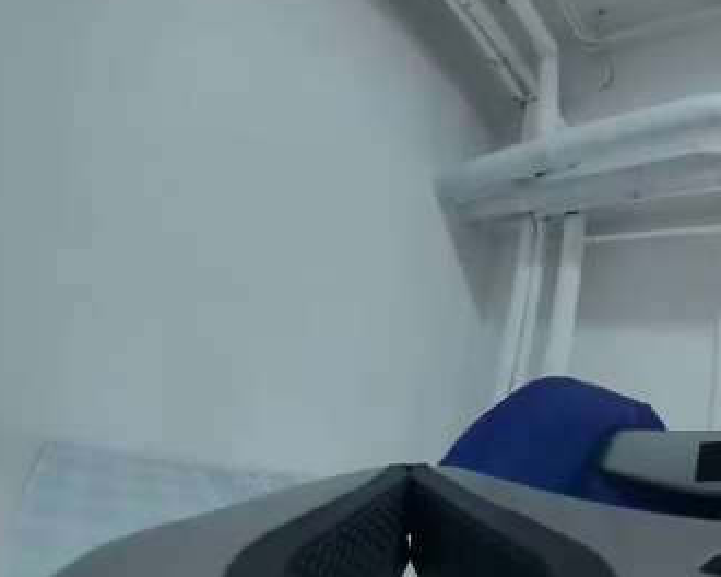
Between the point at (x=691, y=307) and the point at (x=420, y=420), the one closer to the camera is the point at (x=691, y=307).
The camera is separated from the point at (x=394, y=123) by 1.269 m.
The estimated distance from the point at (x=420, y=420) to the point at (x=394, y=123) is 1.243 m.
The distance between the lens and the point at (x=641, y=387) is 0.903 m.
The actual distance between the point at (x=542, y=484) and the point at (x=549, y=97) is close to 1.435 m.
Of the pair the point at (x=396, y=429) and the point at (x=542, y=484), the one farther out is the point at (x=396, y=429).
Looking through the camera, the point at (x=549, y=97) is about 1.081 m away.
The segment joining the point at (x=641, y=387) and the point at (x=396, y=429) has a length of 0.949 m.
